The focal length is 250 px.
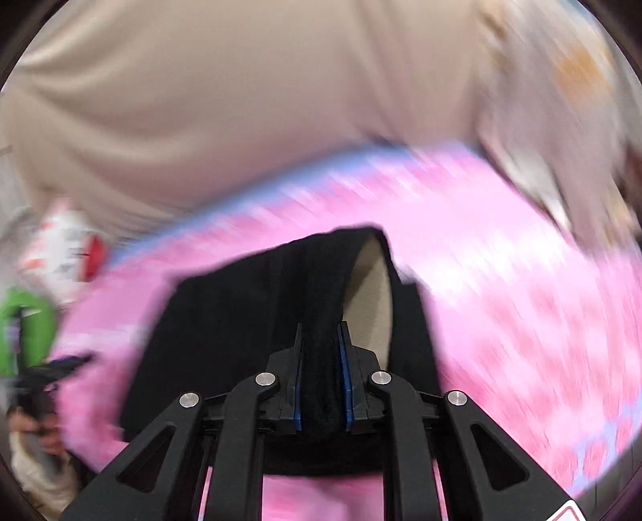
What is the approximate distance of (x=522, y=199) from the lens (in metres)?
0.298

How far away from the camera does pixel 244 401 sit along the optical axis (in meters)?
0.065

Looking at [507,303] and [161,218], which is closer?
[507,303]

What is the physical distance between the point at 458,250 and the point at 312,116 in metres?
0.377

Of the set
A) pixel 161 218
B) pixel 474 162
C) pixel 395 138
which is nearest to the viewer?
pixel 474 162

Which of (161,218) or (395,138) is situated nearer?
(395,138)

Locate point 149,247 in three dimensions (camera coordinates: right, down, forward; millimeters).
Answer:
(-506, -63, 598)

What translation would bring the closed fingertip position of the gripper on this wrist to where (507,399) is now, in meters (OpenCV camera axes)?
(0.148, 0.069, 0.010)

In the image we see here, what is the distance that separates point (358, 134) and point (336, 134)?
0.170 feet

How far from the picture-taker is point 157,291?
1.338ft

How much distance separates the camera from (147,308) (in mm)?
376

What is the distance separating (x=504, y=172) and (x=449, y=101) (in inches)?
7.44

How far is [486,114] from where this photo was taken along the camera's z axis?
0.334 m

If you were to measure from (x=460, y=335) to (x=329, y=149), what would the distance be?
1.574 feet

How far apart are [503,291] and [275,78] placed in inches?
19.27

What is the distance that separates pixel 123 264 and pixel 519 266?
3.060ft

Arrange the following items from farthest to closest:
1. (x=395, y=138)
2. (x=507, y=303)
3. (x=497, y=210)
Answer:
(x=395, y=138) > (x=497, y=210) > (x=507, y=303)

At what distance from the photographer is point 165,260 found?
0.496 metres

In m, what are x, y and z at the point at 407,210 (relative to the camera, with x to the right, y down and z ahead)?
(0.128, -0.091, 0.358)

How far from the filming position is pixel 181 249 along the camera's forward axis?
0.505m

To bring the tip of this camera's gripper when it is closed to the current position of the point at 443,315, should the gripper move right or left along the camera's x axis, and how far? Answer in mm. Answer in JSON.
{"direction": "right", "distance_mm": 116}

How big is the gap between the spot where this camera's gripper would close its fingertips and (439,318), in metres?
0.144

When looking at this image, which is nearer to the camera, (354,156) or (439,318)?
(439,318)

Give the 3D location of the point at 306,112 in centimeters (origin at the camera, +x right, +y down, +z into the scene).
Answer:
(-3.2, -31.2, 42.5)

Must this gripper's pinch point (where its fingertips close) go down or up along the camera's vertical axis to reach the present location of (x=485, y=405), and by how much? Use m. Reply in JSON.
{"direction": "down", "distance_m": 0.072}

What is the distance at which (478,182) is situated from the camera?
35.7cm

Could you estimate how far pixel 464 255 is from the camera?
0.866 ft
